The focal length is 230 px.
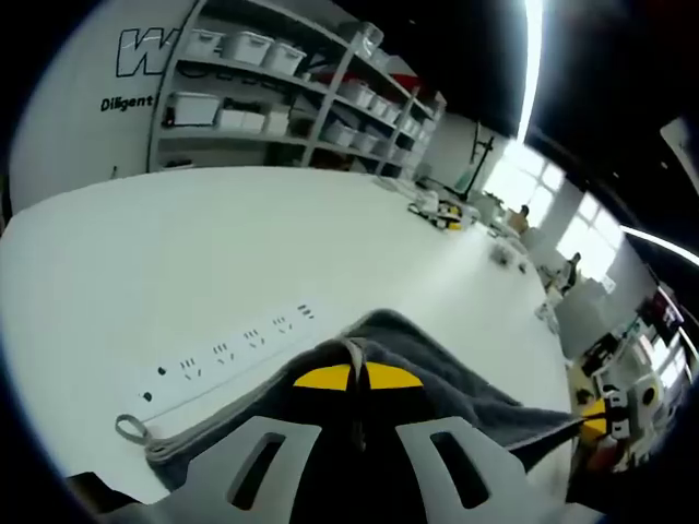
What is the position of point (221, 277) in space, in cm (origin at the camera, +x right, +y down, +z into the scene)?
(-18.5, 2.3, 28.6)

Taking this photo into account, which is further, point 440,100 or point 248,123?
point 440,100

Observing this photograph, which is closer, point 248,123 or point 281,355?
point 281,355

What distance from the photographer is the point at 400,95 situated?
2.74 m

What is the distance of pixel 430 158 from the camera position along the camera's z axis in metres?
5.02

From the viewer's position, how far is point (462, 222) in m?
1.11

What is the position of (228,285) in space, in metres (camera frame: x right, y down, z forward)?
(-0.169, 0.033, 0.282)

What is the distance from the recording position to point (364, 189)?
95.9 centimetres

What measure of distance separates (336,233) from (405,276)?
0.18 meters

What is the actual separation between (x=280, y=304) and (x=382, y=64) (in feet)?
9.75

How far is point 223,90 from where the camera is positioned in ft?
5.06

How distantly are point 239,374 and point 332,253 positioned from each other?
29.3 centimetres

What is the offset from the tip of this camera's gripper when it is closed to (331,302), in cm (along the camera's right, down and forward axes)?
(-2.9, 1.1, 20.9)

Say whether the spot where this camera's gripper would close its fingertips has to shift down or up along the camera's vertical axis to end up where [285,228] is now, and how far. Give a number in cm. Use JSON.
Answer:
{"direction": "up", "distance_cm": 11.7}

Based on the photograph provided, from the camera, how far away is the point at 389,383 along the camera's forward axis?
89 mm

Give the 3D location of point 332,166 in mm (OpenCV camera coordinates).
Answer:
(-273, -1240, 2854)

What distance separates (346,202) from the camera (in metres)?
0.73

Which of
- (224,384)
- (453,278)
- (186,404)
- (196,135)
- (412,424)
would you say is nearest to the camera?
(412,424)

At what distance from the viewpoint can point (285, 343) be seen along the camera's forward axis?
9.77 inches

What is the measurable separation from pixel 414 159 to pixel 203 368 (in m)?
4.74

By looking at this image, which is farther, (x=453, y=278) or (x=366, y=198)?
(x=366, y=198)

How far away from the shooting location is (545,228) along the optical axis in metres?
3.88

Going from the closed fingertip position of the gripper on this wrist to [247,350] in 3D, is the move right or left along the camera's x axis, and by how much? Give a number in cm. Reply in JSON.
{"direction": "left", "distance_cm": 11.3}

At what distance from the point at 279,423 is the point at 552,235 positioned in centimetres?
593.2

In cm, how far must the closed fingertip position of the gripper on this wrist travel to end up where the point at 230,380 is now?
14.9

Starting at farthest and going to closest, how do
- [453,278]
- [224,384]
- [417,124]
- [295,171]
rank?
[417,124] > [295,171] > [453,278] > [224,384]

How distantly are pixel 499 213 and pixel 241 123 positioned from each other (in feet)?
12.42
